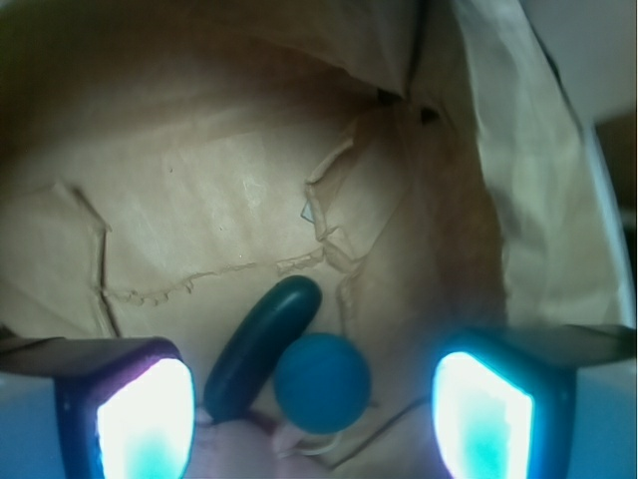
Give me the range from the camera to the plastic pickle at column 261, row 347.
14.1 centimeters
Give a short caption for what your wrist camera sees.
Blue ball and pickle-shaped object in paper bag
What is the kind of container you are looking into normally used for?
Carrying groceries or other items
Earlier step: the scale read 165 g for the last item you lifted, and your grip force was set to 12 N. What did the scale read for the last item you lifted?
The scale read 165 g.
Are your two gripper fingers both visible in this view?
Yes, both of my gripper fingers are visible.
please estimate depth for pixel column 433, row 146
15.4 centimeters
